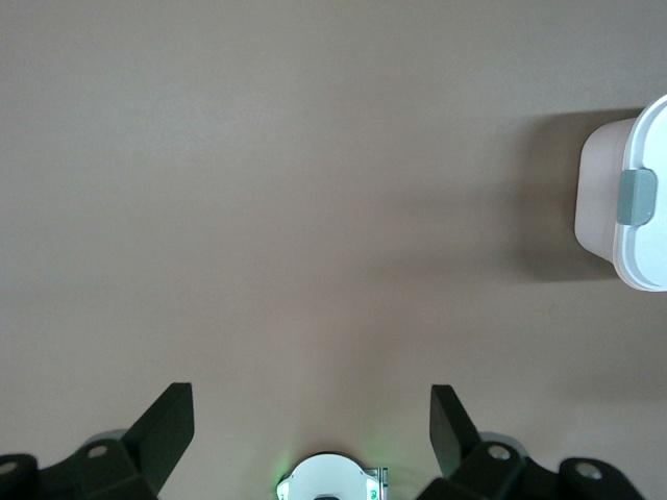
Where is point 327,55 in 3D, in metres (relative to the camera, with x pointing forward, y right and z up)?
(0.569, -0.013, 0.282)

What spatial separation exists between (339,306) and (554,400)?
1.398 ft

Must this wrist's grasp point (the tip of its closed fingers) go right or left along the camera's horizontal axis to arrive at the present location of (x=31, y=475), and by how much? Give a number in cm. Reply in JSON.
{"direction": "left", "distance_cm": 6.5}

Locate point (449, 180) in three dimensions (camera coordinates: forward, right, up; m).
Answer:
(0.616, 0.172, 0.113)

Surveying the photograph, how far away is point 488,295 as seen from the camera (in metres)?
0.663

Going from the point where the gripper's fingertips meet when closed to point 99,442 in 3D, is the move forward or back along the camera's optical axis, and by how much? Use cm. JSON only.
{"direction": "back", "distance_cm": 5.4}

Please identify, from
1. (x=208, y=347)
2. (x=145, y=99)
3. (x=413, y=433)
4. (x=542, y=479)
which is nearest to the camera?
(x=542, y=479)

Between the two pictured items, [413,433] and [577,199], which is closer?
[577,199]

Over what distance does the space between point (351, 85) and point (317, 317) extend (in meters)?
0.361

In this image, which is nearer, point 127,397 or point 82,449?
point 82,449

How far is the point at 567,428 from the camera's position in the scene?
0.730 meters

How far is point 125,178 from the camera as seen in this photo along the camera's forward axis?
0.606 m

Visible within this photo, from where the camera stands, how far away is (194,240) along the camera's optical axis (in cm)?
63.2

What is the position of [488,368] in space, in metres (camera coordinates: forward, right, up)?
(0.697, 0.262, -0.197)

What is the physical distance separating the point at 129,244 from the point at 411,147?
18.13 inches

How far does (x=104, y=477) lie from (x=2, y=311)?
74.8cm

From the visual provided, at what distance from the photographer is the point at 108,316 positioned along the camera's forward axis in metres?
0.661

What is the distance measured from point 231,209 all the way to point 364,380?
364 millimetres

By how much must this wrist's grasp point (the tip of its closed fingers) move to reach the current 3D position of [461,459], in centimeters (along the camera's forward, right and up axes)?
(-5.1, 4.5, 0.4)

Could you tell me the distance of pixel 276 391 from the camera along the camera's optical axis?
70.1 cm

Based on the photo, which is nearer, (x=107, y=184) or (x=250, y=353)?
(x=107, y=184)

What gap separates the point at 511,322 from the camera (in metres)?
0.676

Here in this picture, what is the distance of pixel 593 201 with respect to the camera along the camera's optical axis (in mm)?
563

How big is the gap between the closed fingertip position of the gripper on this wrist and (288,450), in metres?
0.644

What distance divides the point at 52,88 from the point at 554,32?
2.361 feet

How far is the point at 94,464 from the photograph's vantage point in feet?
0.330

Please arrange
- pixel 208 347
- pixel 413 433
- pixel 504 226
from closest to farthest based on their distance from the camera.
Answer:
1. pixel 504 226
2. pixel 208 347
3. pixel 413 433
